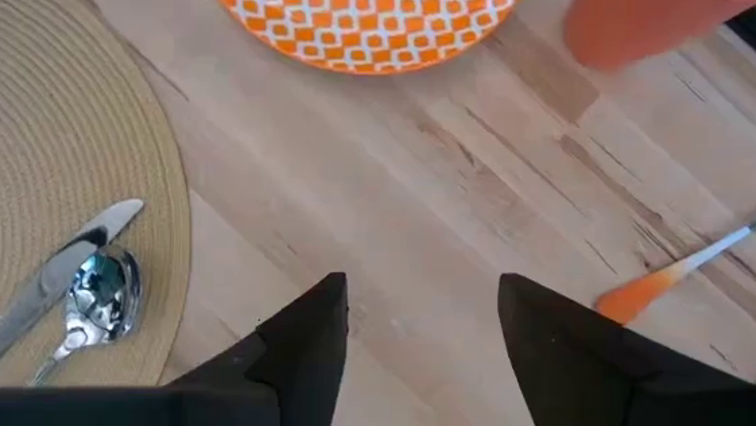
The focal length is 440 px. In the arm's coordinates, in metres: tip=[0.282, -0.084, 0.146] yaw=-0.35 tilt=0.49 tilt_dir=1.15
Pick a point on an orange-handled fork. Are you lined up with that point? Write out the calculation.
Orange-handled fork: pixel (705, 255)
Where the gripper would land: (395, 283)
Error right in the image ≈ 0.196 m
Error up in the image ≈ 0.017 m
Image right, in the arm's axes = (cos(yaw), sin(yaw)) = (cos(-0.35), sin(-0.35)) = (0.939, -0.343)
Image up, in the arm's axes = (-sin(yaw), cos(yaw)) = (0.343, 0.939)
Move = error right × image right + error up × image up = 0.196 × (0.939, -0.343) + 0.017 × (0.343, 0.939) = (0.190, -0.051) m
Target = tip + move = (0.282, -0.084) + (0.190, -0.051) = (0.472, -0.135) m
Length of the move = √(0.190² + (-0.051)²) = 0.197 m
Lined up (within 0.02 m)? 0.197 ≥ 0.02, so no
